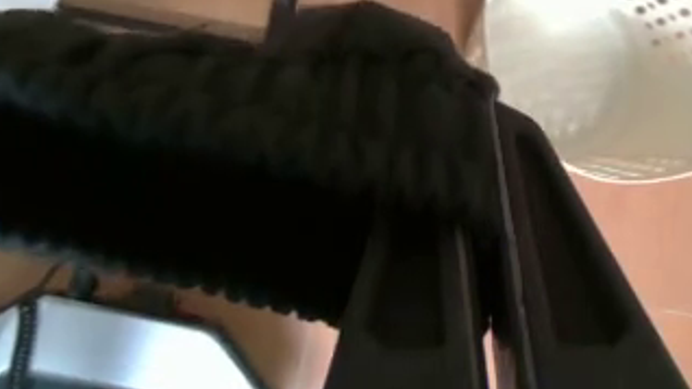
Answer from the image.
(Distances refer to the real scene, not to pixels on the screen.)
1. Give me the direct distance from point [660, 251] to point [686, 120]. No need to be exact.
Around 0.31 meters.
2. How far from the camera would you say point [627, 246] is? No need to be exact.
Around 1.23 meters.
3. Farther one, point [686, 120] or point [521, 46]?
Point [521, 46].
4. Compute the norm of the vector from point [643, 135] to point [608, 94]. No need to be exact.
Around 0.14 meters.
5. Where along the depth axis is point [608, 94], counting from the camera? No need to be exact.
Around 1.19 meters.
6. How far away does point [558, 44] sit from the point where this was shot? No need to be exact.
Around 1.20 meters.
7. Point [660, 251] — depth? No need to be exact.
Around 1.24 meters.
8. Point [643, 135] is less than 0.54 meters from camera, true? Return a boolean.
False
